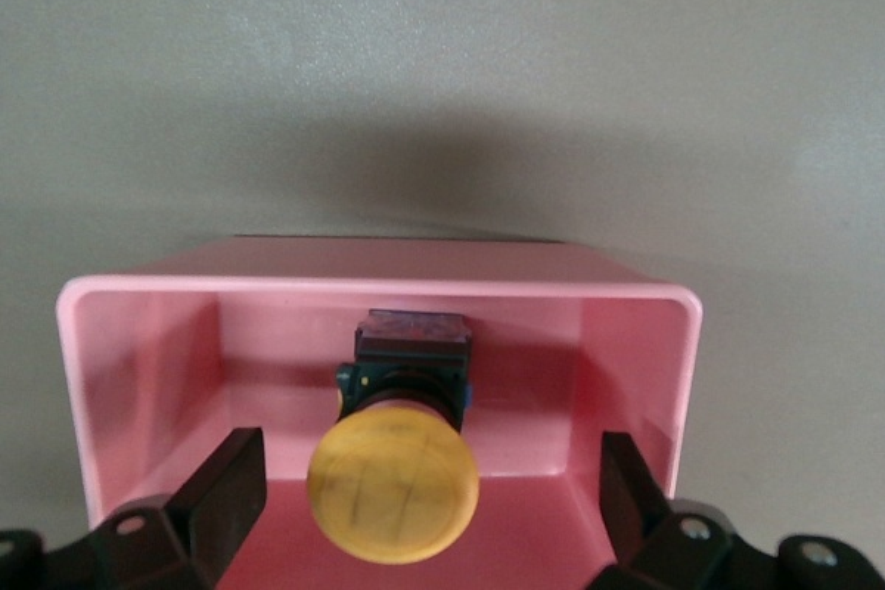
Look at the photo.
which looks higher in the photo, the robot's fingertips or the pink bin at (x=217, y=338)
the pink bin at (x=217, y=338)
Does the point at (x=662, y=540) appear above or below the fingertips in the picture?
below
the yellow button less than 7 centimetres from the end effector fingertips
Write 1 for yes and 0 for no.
1
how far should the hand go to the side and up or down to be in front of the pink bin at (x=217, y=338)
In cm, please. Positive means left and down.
(7.7, -2.2)
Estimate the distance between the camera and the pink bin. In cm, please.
19.3
